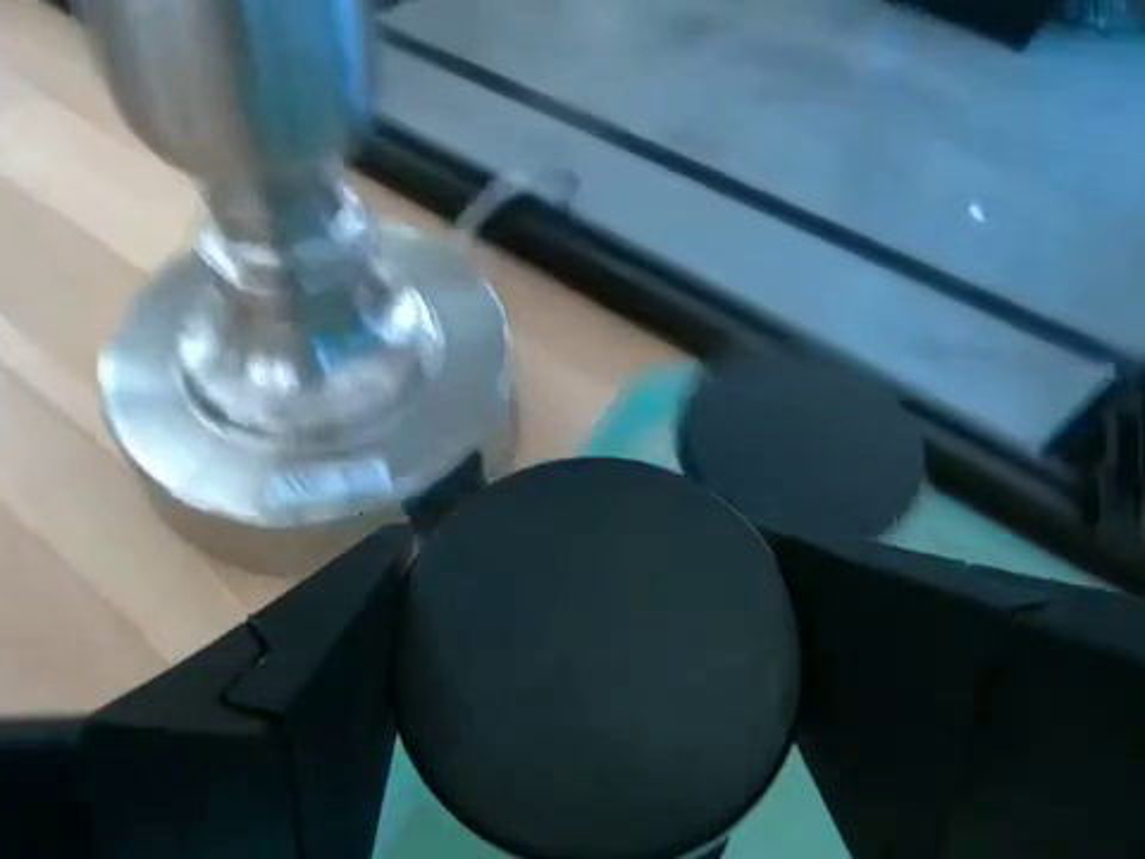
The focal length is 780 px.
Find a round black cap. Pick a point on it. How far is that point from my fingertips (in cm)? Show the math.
Where the fingertips would meet: at (586, 559), depth ≈ 10.9 cm
Round black cap: at (597, 664), depth ≈ 8.4 cm
Forward = object depth - fingertip depth = 8.4 - 10.9 = -2.5 cm
Right of the fingertips ≈ -0.1 cm
Down from the fingertips ≈ 0.7 cm
Straight-line distance = √(forward² + right² + down²) = √((-2.5)² + (-0.1)² + 0.7²) = 2.6 cm
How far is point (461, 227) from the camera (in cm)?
30.0
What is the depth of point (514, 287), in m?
0.309
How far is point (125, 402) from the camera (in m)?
0.228
